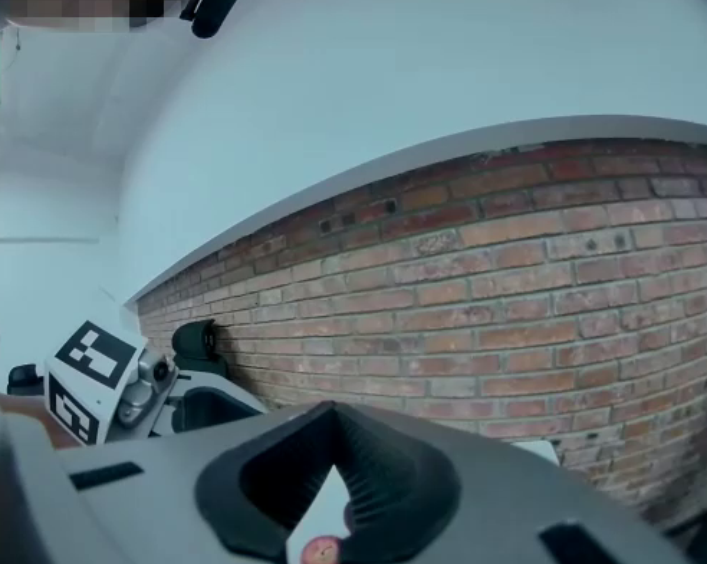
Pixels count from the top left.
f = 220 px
The camera depth at the point at (364, 326) is 55.5 cm.
The camera sees the point at (522, 442) at a depth of 36.3 cm.
The depth of the point at (153, 294) minus the depth of the point at (417, 228) comes out to 79.0 cm.
The photo places the point at (456, 227) at a depth of 45.7 cm.
The distance from the point at (434, 350) to the point at (417, 228) is 28.8 cm.
The point at (477, 171) appears at a camera distance of 42.9 cm.
